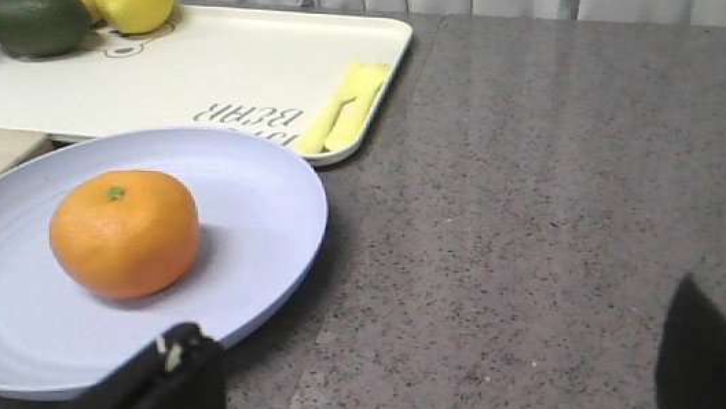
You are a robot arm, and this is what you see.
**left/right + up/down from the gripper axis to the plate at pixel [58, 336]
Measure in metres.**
Left: 0.195 m and down: 0.132 m

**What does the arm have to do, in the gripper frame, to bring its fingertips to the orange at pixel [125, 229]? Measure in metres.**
Left: 0.156 m, down: 0.075 m and forward: 0.218 m

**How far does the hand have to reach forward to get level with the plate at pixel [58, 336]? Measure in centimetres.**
20.7 cm

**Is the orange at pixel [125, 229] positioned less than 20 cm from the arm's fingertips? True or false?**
False

